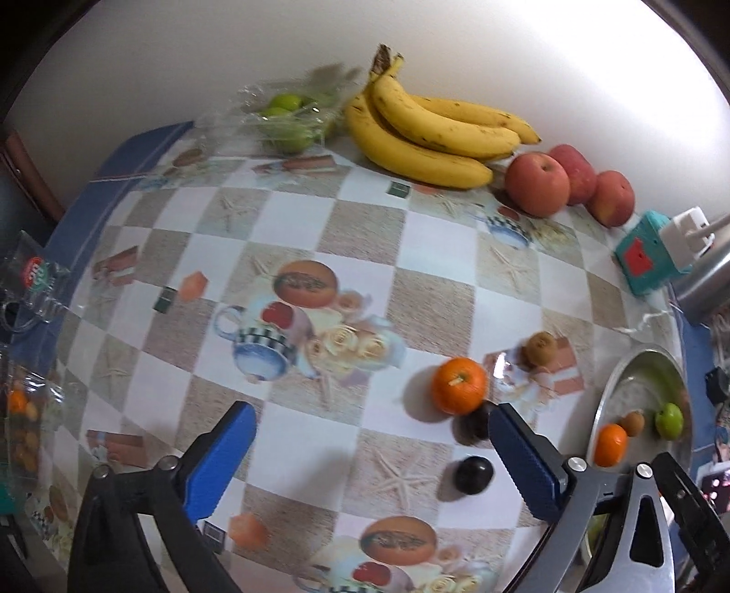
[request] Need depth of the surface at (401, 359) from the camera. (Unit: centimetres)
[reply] 19.1 cm.
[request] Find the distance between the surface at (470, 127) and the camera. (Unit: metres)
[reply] Around 0.207 m.
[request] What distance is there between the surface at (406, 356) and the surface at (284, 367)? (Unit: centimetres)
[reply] It's about 8.5 cm.
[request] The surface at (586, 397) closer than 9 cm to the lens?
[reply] No
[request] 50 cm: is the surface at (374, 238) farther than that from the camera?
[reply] No
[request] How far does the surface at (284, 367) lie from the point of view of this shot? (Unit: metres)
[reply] Estimated at 0.186 m.
